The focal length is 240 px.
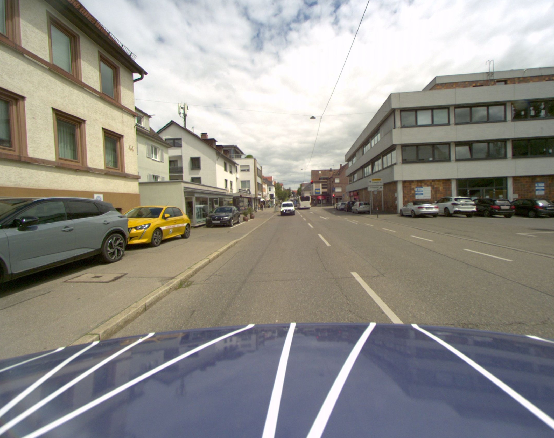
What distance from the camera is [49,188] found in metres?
7.34

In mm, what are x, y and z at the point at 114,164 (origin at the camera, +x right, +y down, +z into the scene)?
(-6691, -2308, 10232)

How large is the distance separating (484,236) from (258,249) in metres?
9.36

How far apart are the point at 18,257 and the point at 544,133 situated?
1354 inches

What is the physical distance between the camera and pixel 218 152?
3269 centimetres

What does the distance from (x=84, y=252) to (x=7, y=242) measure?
4.52 ft

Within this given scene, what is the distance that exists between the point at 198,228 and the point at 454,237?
14.8m

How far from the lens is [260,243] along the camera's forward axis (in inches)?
396

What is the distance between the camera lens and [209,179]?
3231 centimetres

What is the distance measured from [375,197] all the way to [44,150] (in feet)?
107

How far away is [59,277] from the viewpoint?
5601 mm

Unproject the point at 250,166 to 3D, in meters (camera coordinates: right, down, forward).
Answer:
(-5.11, -10.87, 48.33)

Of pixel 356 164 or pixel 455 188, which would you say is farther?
pixel 356 164

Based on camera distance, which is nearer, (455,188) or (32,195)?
(32,195)

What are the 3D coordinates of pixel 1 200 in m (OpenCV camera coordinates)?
(-6.58, -0.47, 6.17)

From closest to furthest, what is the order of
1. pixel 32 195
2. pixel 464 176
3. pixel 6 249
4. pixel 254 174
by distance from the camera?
pixel 6 249 < pixel 32 195 < pixel 464 176 < pixel 254 174

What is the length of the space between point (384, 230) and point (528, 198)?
68.4 ft

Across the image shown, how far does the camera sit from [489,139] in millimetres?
21127

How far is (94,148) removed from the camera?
29.1 ft

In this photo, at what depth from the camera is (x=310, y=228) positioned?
47.5ft

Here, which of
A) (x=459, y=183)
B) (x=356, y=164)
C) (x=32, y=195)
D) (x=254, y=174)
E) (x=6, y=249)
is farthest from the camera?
(x=254, y=174)

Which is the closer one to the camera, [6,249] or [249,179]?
[6,249]

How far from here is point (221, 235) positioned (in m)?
13.2
